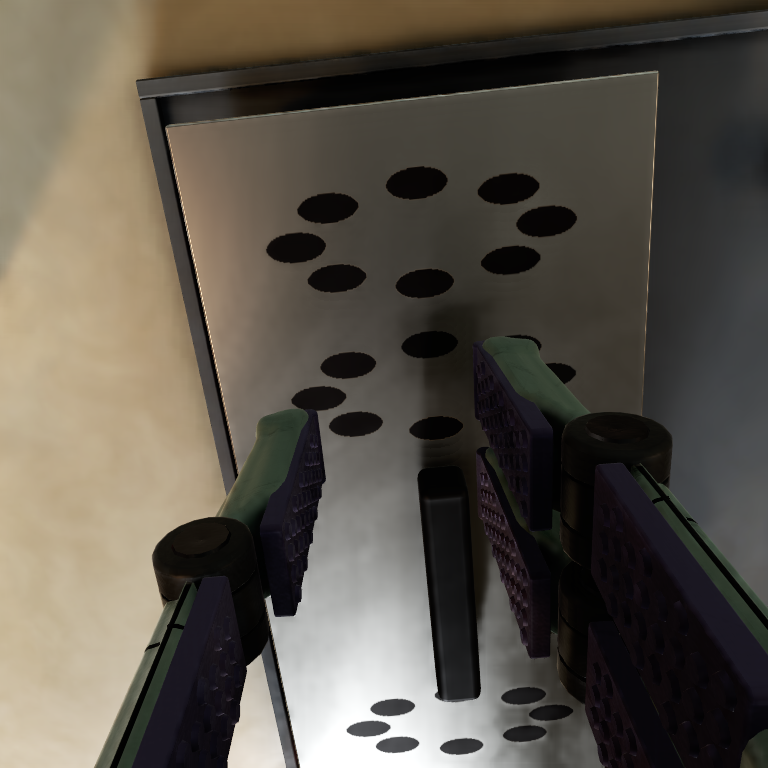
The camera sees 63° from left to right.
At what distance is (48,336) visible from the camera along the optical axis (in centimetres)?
26.5

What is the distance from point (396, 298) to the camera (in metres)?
0.171

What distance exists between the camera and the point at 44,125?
23.6 cm

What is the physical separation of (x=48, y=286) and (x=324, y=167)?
15.8 cm

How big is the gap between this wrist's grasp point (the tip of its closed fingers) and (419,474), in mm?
58

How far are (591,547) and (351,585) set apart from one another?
0.424ft

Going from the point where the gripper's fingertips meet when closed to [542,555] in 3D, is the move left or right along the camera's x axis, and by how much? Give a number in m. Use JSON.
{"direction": "right", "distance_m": 0.024}

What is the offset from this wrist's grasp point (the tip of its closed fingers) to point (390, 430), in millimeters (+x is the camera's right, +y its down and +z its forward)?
(-2, -5, 56)

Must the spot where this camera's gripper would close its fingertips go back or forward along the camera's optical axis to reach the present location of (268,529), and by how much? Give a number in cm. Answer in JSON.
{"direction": "back", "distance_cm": 3.0}

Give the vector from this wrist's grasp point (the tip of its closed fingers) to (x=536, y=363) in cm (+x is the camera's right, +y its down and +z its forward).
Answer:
(2.6, -2.3, -0.8)

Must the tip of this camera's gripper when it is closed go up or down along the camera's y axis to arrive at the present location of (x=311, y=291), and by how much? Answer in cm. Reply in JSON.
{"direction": "up", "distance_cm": 4.4}

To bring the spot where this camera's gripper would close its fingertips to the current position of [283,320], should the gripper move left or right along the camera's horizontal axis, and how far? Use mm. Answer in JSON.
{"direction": "left", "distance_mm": 31}

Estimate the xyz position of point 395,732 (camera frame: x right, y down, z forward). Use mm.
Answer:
(4, 127, 228)

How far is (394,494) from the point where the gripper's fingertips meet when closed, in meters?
0.066

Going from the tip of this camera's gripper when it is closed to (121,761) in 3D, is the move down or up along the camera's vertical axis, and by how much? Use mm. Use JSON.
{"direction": "down", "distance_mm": 18}

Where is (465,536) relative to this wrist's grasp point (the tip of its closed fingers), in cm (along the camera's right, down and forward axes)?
(2.0, 2.5, 5.1)

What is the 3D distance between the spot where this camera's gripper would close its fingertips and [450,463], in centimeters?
6.3

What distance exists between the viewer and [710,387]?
0.269m

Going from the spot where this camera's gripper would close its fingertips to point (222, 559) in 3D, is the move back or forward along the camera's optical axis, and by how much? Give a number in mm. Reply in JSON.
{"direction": "back", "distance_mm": 39}

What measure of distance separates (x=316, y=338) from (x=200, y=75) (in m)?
0.114
